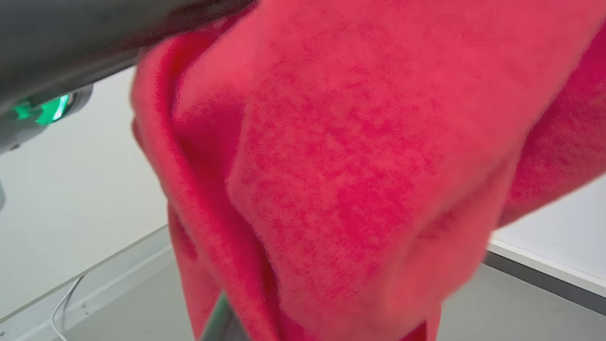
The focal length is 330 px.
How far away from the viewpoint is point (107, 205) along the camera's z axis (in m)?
0.619

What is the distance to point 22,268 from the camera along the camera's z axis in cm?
52.7

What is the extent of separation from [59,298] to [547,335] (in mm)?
887

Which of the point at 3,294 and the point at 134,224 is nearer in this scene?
the point at 3,294

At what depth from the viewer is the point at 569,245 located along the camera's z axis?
1.917 feet

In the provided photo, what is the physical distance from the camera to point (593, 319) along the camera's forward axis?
551 mm

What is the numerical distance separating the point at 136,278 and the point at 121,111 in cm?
34.9

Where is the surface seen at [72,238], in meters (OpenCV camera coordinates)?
(-0.430, 0.127, 0.581)

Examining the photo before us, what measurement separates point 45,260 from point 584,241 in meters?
0.956

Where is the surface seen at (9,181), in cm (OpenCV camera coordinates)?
(-46.3, 1.7, 48.5)

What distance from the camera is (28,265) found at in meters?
0.532

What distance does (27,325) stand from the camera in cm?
55.0

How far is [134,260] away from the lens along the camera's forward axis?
27.03 inches

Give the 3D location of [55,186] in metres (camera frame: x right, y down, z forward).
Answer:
(-0.428, 0.028, 0.540)

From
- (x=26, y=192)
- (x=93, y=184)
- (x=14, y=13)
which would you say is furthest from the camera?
(x=93, y=184)

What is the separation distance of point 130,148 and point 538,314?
82.7cm

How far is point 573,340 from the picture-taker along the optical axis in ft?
1.730

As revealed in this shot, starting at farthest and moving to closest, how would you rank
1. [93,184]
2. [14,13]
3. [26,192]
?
[93,184]
[26,192]
[14,13]

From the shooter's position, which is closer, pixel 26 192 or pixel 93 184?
pixel 26 192

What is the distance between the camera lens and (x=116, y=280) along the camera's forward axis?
0.657 m

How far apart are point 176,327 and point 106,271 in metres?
0.208

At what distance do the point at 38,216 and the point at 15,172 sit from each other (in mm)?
87
